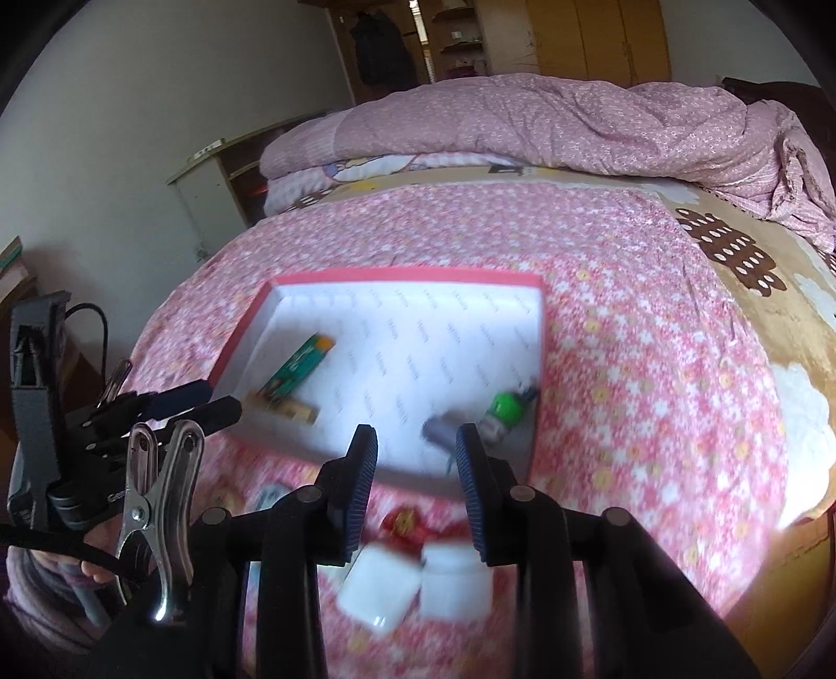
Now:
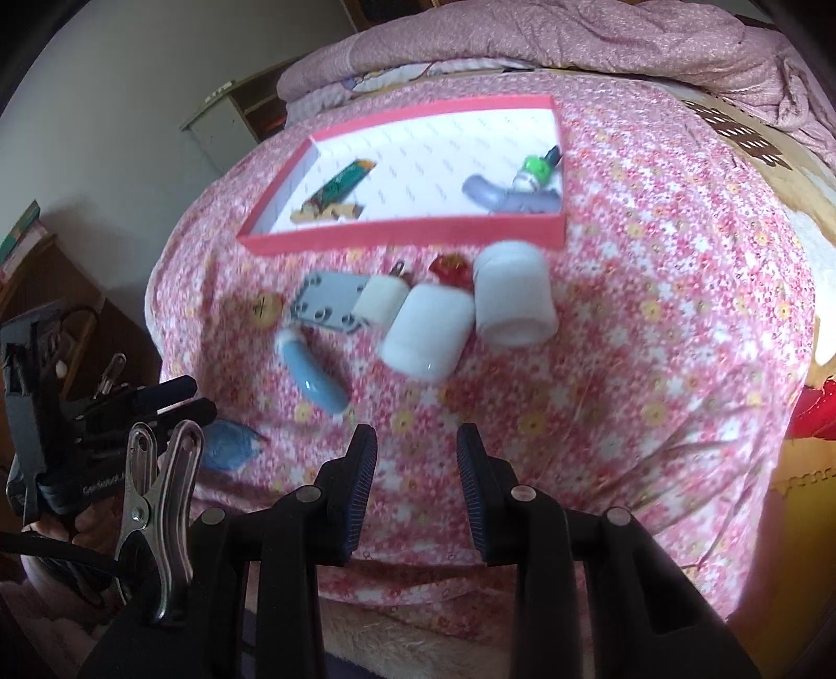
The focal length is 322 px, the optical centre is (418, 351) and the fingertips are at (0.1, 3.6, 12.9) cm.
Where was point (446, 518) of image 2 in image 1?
out of view
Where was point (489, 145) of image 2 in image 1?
[462, 340]
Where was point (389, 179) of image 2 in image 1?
[347, 374]
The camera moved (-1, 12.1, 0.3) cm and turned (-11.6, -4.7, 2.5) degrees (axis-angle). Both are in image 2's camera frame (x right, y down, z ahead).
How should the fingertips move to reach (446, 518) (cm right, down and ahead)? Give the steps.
Same point in image 1: out of view, so can't triangulate
Estimated depth ≈ 13.8 cm
Right of the camera ≈ 1.4 cm
Down from the camera ≈ 8.0 cm
From the fingertips = (right, down, depth) − fingertips = (1.4, 8.0, 13.8) − (0.1, 3.6, 12.9) = (1.3, 4.4, 0.9) cm
Between the fingers? no
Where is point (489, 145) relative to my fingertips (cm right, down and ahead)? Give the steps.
Same point in image 1: (462, 340)
Lens distortion: too large to triangulate
Estimated depth ≈ 23.8 cm
Right of the camera ≈ 6.4 cm
Down from the camera ≈ -18.2 cm
From the fingertips = (right, down, depth) − fingertips = (6.4, -18.2, 23.8) − (0.1, 3.6, 12.9) = (6.3, -21.8, 10.9) cm
Between the fingers? no
